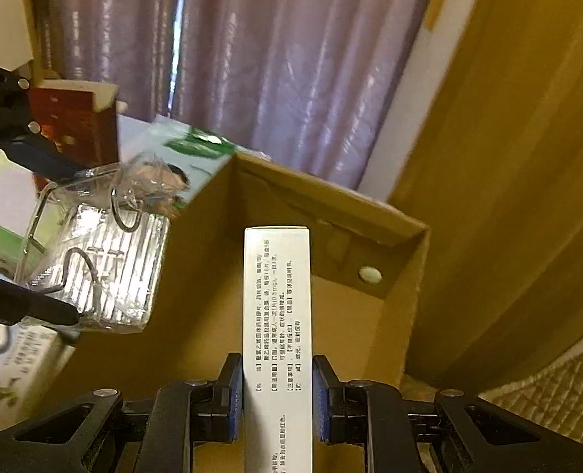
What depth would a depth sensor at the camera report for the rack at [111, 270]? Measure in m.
0.181 meters
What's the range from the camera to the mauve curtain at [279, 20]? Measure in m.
1.239 meters
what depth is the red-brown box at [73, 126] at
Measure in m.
0.388 meters
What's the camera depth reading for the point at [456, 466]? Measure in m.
0.063 meters
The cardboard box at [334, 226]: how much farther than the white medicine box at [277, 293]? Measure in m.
0.276 meters
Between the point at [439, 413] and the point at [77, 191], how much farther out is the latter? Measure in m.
0.101 meters
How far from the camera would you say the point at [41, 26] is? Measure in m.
1.391 meters
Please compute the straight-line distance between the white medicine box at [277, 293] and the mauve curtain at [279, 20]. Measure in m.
1.324 meters
